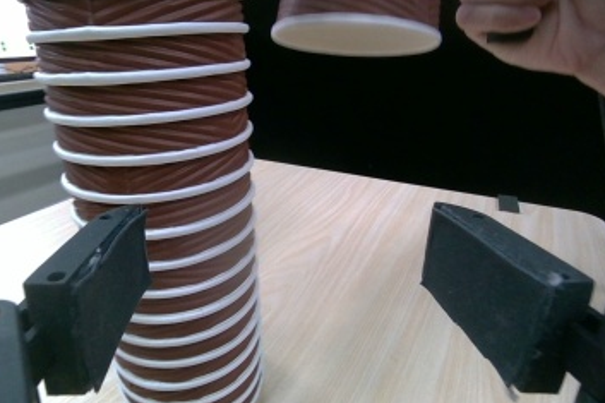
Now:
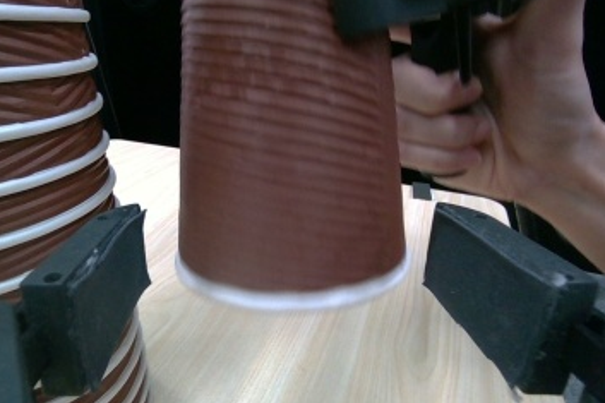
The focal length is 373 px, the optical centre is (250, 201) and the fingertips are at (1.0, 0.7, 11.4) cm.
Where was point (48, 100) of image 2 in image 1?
[208, 133]
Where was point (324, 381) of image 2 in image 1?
[416, 370]
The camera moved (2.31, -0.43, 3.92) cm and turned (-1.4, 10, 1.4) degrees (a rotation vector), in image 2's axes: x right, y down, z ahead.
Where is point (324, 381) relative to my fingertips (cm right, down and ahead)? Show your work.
Same point in image 1: (416, 370)
Lens distortion: small
With the camera's turn undone = (416, 370) rotated by (1.4, -10, -1.4) degrees = (345, 347)
Disparity in y = 347 - 381 = -34 px
Pixels from centre = 347 - 201 = 146 px
Depth = (focal length * move down - pixels from centre * move ahead) / disparity = (373 * (-0.43) - 146 * 3.92) / (-34) = (-160.39 - 572.32) / (-34) = -732.71 / (-34) = 21.6 cm
Right of the camera = (x - centre x) * depth / focal length = (324 - 250) * 21.6 / 373 = 4.3 cm
Down from the camera = (y - centre y) * depth / focal length = (381 - 201) * 21.6 / 373 = 10.4 cm
Offset = (right, down, depth) - fingertips = (4.3, 10.4, 21.6) - (1.0, 0.7, 11.4) = (3.3, 9.7, 10.2) cm
Between the fingers? no
